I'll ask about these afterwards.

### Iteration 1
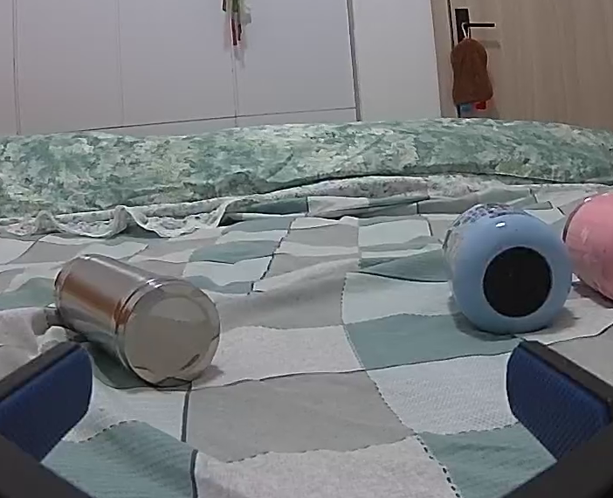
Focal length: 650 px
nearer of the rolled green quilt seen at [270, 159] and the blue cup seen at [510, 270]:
The blue cup

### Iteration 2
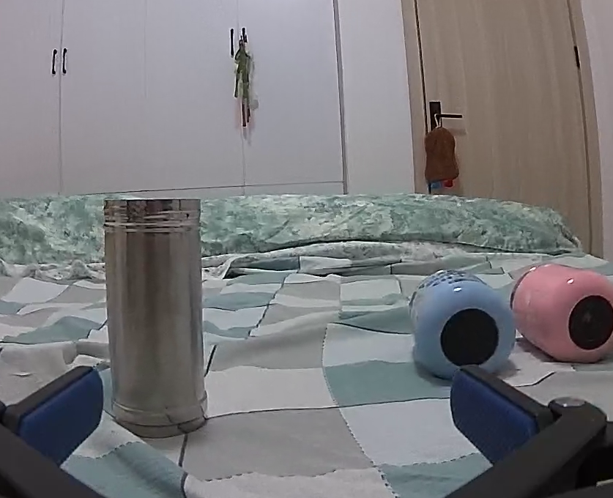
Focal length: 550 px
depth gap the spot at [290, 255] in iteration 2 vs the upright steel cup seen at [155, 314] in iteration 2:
78.4 cm
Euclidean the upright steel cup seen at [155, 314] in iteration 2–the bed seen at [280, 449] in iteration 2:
11.0 cm
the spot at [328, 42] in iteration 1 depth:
228.9 cm
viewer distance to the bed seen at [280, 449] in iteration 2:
29.8 cm
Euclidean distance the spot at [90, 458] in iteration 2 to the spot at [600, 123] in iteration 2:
270.6 cm
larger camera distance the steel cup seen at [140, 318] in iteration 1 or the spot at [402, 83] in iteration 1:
The spot at [402, 83] in iteration 1
